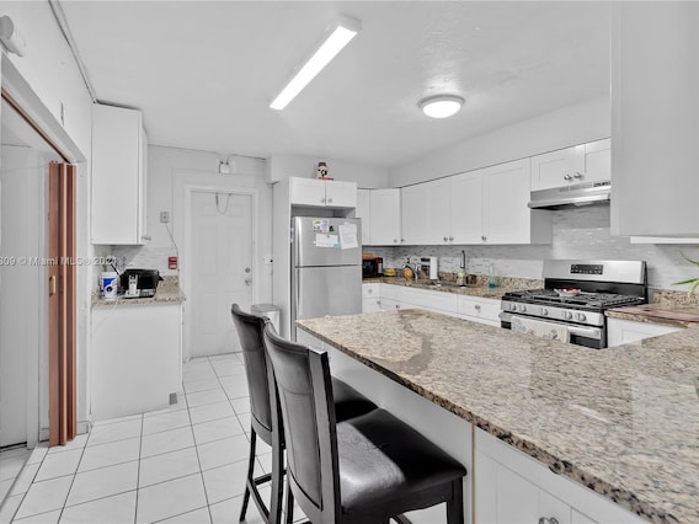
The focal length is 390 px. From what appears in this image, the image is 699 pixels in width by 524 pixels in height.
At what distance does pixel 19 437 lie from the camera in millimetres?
2320

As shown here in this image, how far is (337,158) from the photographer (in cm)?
492

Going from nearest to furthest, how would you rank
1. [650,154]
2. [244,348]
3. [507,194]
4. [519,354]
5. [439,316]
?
[650,154] < [519,354] < [244,348] < [439,316] < [507,194]

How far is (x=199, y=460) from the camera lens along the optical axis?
2.39 metres

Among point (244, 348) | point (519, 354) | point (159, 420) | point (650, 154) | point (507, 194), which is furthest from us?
point (507, 194)

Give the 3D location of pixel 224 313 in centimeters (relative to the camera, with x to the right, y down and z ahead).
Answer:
(-154, 63, 477)

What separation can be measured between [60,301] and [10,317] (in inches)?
21.2

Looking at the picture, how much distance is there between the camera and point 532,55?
234cm

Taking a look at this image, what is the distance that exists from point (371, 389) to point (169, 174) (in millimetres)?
3792

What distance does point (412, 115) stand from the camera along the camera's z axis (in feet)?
11.2

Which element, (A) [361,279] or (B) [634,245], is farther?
(A) [361,279]

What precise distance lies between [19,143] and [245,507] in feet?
6.65

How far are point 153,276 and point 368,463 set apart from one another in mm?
2999

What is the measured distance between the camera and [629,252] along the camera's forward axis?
3066mm

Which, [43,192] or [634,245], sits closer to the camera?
[43,192]

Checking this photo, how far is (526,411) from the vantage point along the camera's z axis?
86 centimetres

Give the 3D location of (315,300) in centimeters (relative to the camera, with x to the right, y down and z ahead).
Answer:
(-38, 44, 438)

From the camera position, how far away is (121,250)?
4.12 metres

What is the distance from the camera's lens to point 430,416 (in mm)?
1243

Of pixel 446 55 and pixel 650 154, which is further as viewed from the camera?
pixel 446 55

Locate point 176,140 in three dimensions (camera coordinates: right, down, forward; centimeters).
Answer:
(-186, -130, 417)

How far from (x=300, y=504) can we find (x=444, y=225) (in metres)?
3.68

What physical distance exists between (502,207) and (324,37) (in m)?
2.37
